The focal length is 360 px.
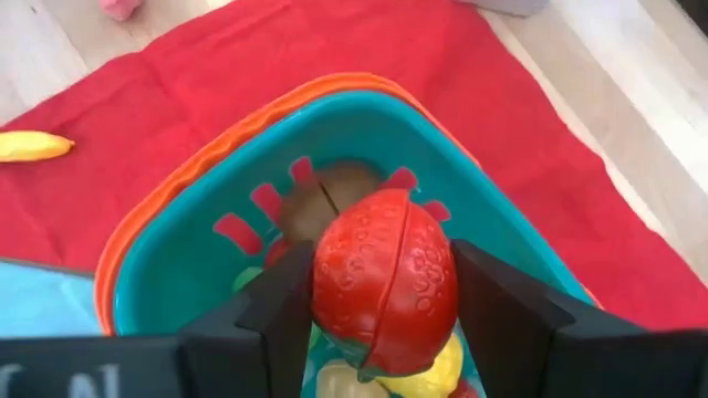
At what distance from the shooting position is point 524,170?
0.877ft

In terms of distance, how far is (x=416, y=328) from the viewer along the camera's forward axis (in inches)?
3.27

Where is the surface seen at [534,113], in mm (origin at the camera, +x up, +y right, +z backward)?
(64, 138, -272)

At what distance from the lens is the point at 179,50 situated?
0.255 meters

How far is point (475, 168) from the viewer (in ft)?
0.533

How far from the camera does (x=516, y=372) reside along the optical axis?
7.1cm

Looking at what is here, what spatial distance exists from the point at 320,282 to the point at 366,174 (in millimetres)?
135

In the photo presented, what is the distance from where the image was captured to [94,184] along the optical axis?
0.236m

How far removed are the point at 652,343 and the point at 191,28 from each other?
29.9 centimetres

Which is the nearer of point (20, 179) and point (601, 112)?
point (20, 179)

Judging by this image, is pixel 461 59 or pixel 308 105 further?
pixel 461 59

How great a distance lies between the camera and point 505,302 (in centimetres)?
7.5

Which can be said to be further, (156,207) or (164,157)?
(164,157)

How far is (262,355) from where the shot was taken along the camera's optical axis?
5.6cm

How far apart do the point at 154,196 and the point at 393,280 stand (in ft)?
0.420

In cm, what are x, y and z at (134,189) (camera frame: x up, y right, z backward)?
(0.5, -14.7, -23.8)

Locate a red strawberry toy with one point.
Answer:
[382, 278]

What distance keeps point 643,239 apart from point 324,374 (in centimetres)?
25.2
